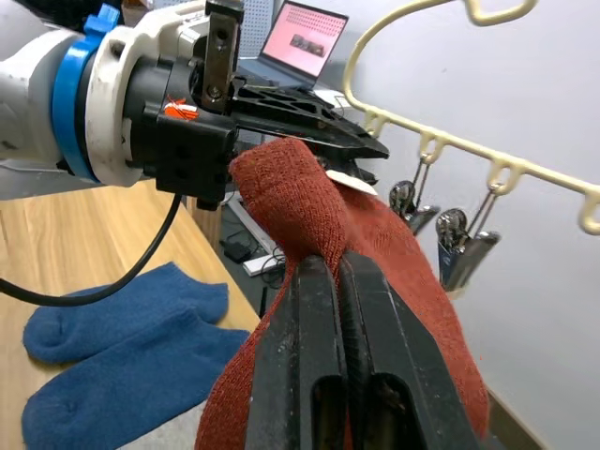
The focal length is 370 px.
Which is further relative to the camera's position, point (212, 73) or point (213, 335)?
point (213, 335)

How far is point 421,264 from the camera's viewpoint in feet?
0.476

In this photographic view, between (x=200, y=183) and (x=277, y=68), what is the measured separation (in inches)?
42.67

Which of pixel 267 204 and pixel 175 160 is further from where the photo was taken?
pixel 175 160

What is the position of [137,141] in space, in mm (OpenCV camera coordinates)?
(-68, -34, 152)

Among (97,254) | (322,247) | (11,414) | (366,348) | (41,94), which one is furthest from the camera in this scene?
(97,254)

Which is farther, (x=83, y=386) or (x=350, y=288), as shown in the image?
(x=83, y=386)

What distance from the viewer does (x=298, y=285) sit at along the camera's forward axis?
0.078 meters

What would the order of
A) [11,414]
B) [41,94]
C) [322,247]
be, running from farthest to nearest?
1. [11,414]
2. [41,94]
3. [322,247]

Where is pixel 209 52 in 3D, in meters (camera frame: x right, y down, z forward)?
(-0.035, -0.066, 0.140)

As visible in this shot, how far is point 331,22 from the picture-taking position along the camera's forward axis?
101.6 centimetres

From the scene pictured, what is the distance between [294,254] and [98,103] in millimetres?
105

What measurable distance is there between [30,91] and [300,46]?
1.059 m

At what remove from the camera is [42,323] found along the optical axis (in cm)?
31.1

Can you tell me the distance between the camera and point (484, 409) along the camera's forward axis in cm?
10.5

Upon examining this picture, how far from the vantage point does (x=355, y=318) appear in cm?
7.0

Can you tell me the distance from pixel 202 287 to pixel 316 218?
313mm

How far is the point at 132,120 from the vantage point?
14.8cm

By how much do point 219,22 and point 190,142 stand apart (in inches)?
1.80

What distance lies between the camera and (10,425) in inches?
10.72

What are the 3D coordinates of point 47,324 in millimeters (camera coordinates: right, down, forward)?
(-218, 89, 311)

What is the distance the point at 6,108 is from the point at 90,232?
35.8 centimetres

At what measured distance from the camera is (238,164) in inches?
4.22
